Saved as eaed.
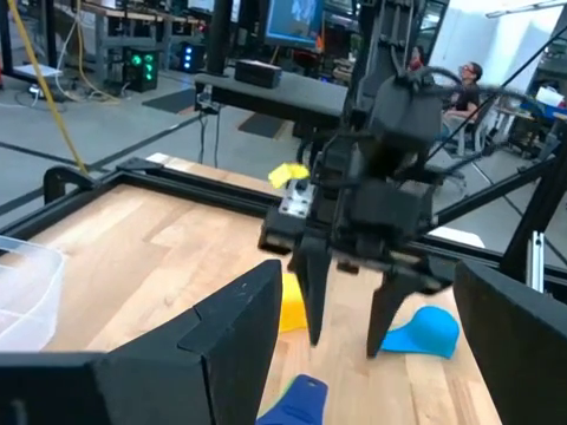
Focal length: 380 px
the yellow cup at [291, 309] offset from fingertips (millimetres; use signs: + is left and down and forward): +60, +202, +289
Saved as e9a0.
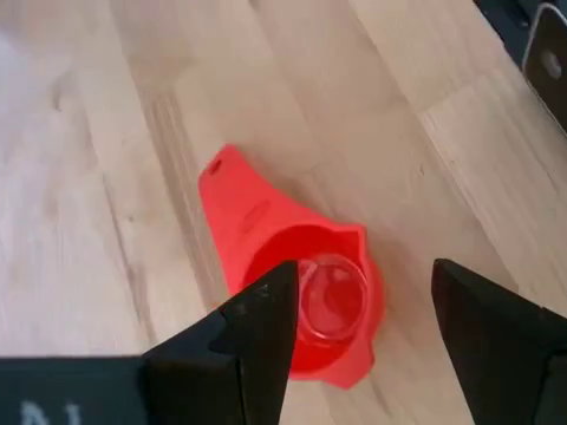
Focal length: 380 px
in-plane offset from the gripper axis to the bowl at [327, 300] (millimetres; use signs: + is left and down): +12, +35
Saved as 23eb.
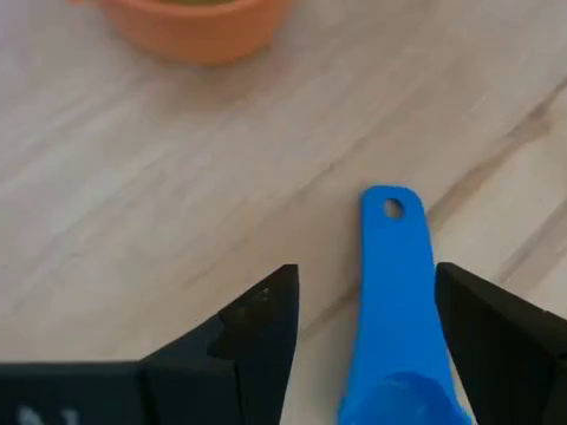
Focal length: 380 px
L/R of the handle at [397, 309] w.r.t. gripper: right
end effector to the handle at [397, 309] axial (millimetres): 44
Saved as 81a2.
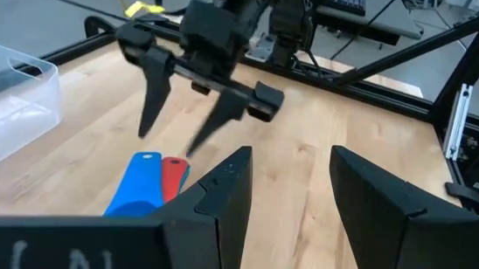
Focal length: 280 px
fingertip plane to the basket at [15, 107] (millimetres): 230
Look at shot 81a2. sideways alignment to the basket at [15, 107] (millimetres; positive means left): +320
